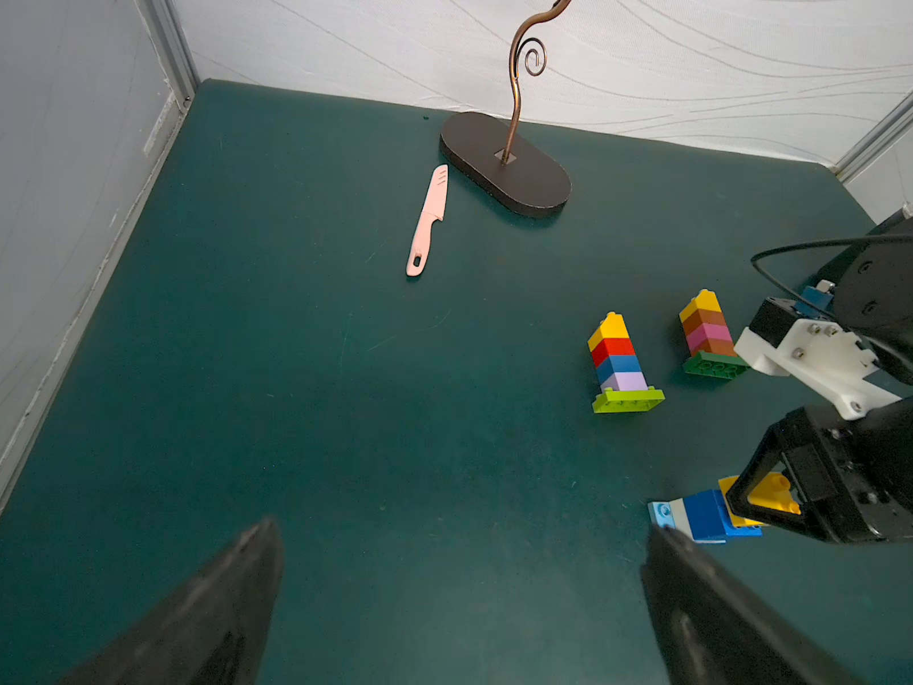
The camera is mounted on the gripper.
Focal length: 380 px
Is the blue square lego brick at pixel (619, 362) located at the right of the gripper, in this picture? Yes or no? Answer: yes
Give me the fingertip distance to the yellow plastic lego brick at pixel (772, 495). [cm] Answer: 27.8 centimeters
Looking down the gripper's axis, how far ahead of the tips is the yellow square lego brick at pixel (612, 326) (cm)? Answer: 31.1 centimeters
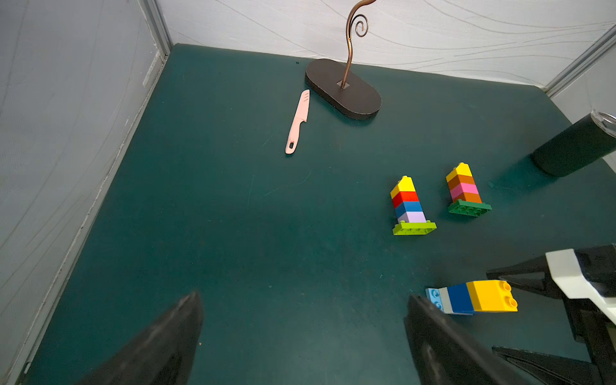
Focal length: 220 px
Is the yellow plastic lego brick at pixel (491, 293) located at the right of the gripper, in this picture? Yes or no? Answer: yes
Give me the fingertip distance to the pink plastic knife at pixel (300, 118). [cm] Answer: 43.6 centimeters
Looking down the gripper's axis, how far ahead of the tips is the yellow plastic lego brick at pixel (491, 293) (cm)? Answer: 11.7 centimeters
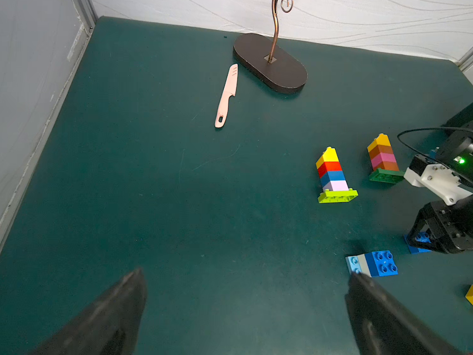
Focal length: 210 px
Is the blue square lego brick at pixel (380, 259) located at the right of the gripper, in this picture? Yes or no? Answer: yes
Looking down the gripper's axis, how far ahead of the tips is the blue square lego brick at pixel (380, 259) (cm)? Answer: 16.1 centimeters
